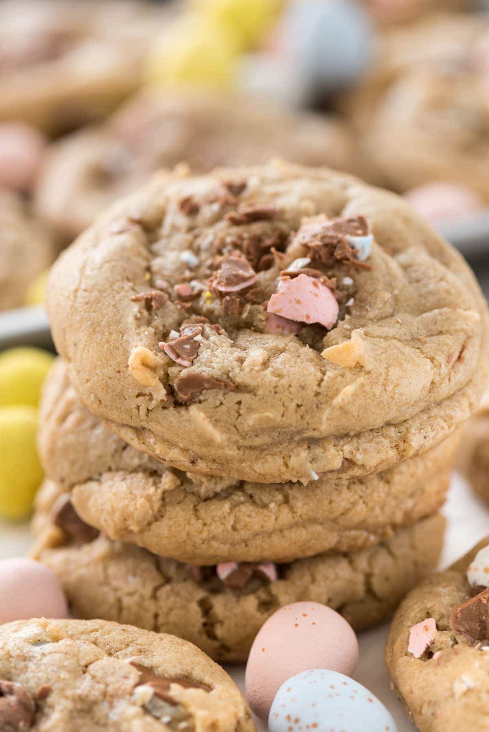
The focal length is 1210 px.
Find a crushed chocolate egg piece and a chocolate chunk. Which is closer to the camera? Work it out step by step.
Crushed chocolate egg piece: at (337, 241), depth ≈ 22.4 cm
Chocolate chunk: at (165, 684), depth ≈ 20.1 cm
Comparison: 20.1 < 22.4
Closer to the camera: chocolate chunk
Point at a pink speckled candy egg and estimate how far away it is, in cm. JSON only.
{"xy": [297, 649], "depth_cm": 21.4}
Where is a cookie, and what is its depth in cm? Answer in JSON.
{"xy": [223, 501], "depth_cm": 22.4}
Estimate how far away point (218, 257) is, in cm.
23.0
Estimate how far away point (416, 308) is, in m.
0.227
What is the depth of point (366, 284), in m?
0.224
